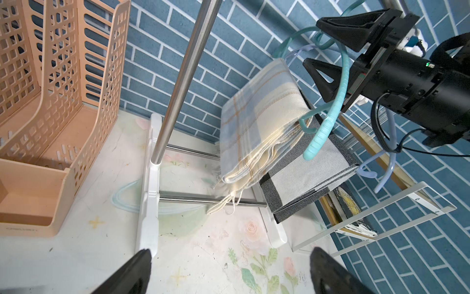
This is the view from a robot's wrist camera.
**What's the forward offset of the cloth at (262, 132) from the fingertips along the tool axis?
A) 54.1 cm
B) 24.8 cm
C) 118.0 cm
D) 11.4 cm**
B

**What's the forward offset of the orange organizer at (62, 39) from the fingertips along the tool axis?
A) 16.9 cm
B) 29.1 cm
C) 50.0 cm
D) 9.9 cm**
B

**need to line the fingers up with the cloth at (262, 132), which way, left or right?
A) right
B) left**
A

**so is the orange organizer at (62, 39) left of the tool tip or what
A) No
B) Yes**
B

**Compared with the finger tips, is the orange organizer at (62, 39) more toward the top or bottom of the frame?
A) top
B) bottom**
A

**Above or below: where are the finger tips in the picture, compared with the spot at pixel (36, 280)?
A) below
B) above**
B

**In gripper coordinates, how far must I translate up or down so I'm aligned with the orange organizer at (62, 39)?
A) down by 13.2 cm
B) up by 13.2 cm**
B

